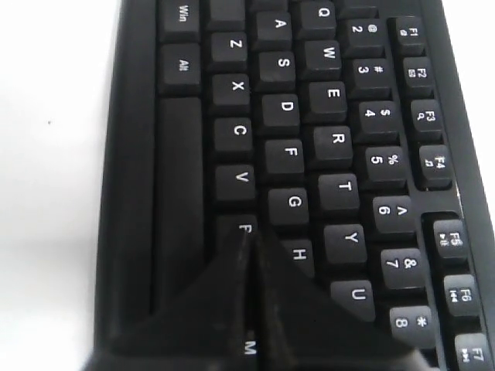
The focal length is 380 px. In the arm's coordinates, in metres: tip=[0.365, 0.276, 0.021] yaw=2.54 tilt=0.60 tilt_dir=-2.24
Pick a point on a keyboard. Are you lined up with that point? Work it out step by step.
Keyboard: pixel (306, 120)
Where the gripper would land if lowered straight down: (248, 275)
Error right in the picture ~ 0.021 m
Error up in the picture ~ 0.059 m
Picture right, in the arm's axes = (cos(yaw), sin(yaw)) = (cos(2.54), sin(2.54)) = (-0.824, 0.566)
Picture up, in the arm's axes = (-sin(yaw), cos(yaw)) = (-0.566, -0.824)
Move = error right * picture right + error up * picture up = 0.021 * (-0.824, 0.566) + 0.059 * (-0.566, -0.824) = (-0.051, -0.037) m
Goal = tip + move = (0.365, 0.276) + (-0.051, -0.037) = (0.314, 0.239) m
Distance to move = sqrt((-0.051)**2 + (-0.037)**2) = 0.063 m
Lined up (within 0.02 m)? 0.063 >= 0.02, so no
